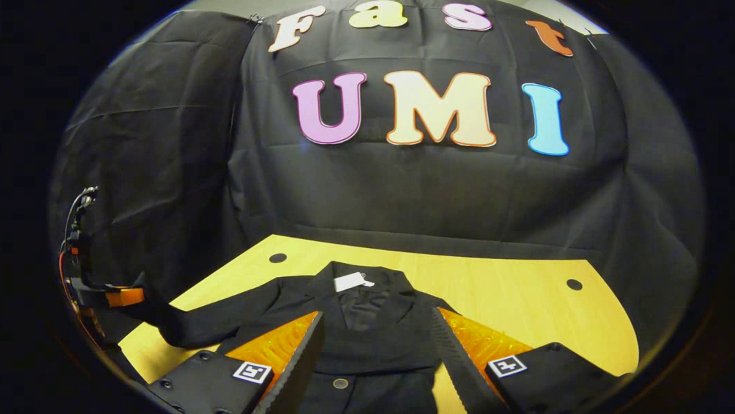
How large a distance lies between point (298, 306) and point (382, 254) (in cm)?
31.1

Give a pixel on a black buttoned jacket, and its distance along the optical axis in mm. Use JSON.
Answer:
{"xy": [376, 352], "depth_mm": 278}

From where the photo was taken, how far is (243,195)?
39.45 inches

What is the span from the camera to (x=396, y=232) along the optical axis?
838 millimetres

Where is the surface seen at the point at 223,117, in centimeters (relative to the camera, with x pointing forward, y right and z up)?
(81.6, -65.6, 49.6)

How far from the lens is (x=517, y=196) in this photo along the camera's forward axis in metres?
0.659

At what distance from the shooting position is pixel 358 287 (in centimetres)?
47.1

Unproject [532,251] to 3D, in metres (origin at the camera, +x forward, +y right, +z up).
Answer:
(0.687, 0.633, -0.170)

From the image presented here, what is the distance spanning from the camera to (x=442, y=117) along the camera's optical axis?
2.193 feet

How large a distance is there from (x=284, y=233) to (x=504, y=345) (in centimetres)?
103.5

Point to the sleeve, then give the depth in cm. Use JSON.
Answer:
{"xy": [211, 324], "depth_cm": 30.6}

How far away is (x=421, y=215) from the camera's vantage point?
0.791 meters

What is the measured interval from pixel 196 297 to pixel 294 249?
37.2 centimetres

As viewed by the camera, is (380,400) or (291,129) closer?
(380,400)

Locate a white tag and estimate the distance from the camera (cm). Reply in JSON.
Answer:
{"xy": [352, 282], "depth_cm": 49.5}

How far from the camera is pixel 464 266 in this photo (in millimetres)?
536

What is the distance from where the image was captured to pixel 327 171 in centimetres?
85.0

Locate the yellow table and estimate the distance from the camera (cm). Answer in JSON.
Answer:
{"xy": [521, 297], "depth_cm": 37.6}

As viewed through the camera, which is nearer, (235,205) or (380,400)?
(380,400)

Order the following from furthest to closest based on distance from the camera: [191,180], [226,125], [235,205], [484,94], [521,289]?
[235,205] > [226,125] > [191,180] > [484,94] > [521,289]

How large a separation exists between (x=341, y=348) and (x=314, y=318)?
23.4cm
